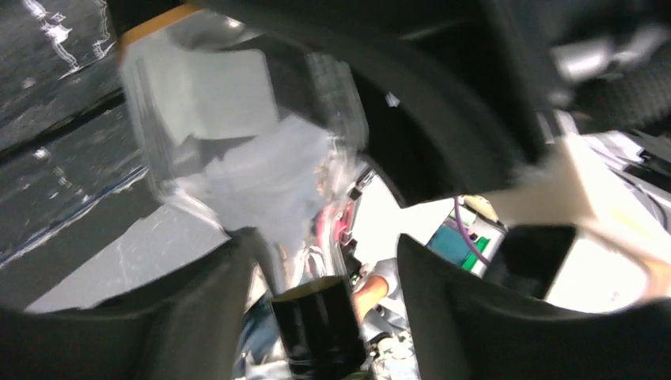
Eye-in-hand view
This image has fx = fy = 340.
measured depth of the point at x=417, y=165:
15.3 cm
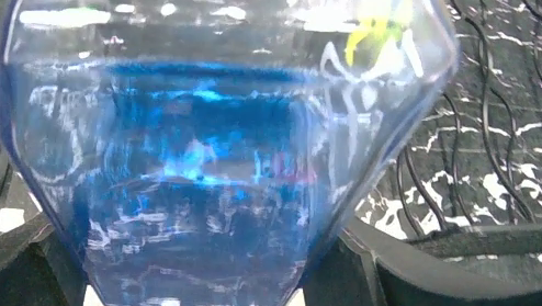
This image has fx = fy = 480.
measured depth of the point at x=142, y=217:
7.5 cm
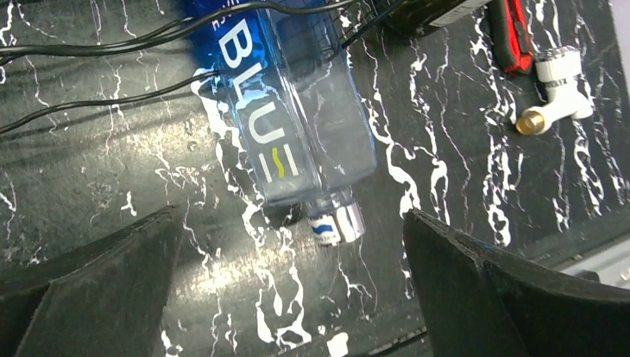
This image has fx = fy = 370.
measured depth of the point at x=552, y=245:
41.6 cm
